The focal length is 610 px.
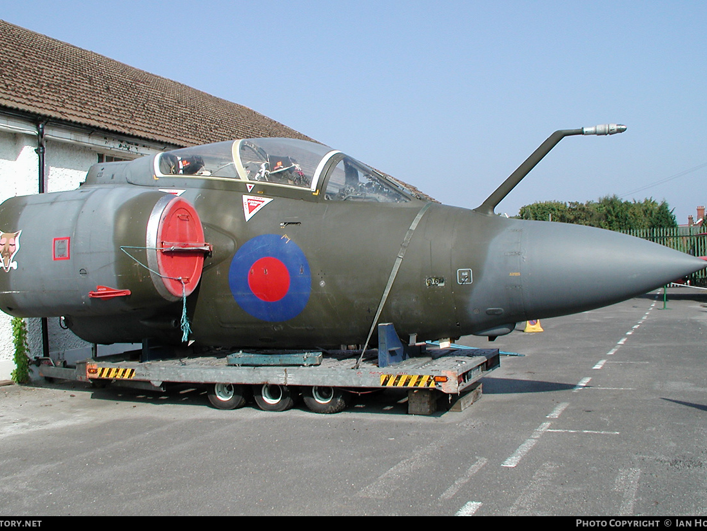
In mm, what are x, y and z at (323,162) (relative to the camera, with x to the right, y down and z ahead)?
(-374, -1264, 7528)

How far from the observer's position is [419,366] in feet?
22.9

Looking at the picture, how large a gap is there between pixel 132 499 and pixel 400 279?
11.4ft

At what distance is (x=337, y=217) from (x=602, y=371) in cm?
507

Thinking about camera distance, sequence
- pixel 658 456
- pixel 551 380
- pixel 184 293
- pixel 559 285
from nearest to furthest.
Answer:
pixel 658 456 → pixel 559 285 → pixel 184 293 → pixel 551 380

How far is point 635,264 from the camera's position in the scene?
6.00 m

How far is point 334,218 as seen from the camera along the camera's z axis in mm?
7182

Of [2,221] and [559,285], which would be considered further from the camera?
[2,221]

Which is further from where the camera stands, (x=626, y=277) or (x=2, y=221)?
(x=2, y=221)

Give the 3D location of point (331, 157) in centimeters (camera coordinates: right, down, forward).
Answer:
(-27, -135, 760)

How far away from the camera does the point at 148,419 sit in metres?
7.43

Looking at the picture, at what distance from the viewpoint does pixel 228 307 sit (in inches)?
297

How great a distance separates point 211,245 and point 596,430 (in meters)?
4.82

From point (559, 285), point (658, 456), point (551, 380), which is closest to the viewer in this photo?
point (658, 456)

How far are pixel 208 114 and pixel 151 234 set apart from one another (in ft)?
36.6

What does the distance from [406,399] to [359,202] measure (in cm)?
261

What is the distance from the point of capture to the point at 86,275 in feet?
23.6

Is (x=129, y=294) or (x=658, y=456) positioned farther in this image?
(x=129, y=294)

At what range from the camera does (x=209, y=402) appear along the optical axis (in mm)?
8157

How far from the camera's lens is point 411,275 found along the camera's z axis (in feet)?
22.1

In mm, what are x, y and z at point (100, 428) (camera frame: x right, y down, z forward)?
(-2945, 1893, 7094)

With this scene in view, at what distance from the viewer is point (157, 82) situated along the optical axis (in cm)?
1789

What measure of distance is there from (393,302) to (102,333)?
166 inches
